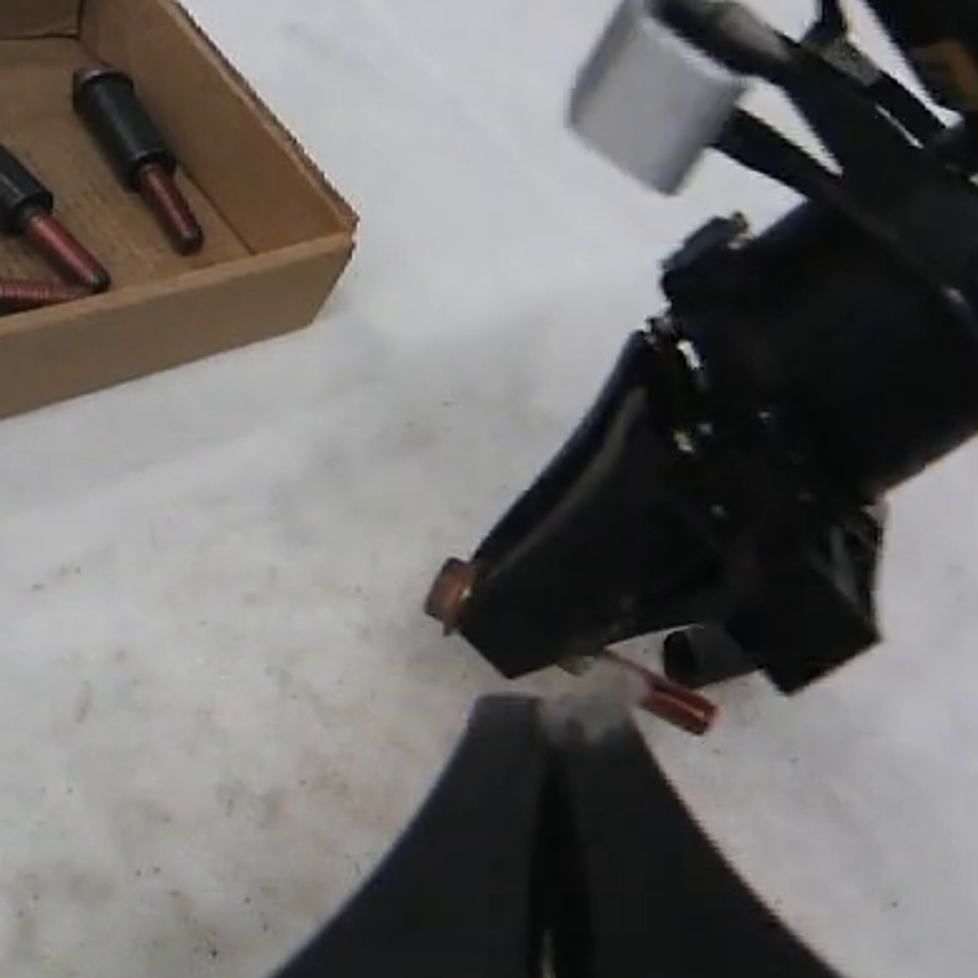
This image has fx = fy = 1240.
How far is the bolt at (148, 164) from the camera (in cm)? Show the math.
True size ≈ 7.1 cm
Edge pixels: (86, 69), (202, 246)
Size in pixels = √((202 − 86)² + (246 − 69)²) = 212 px
Depth = focal length × true size / size in pixels = 1240 × 7.1 / 212 = 41.5 cm
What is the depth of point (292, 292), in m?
0.373
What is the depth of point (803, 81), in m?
0.224
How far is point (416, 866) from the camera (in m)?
0.084
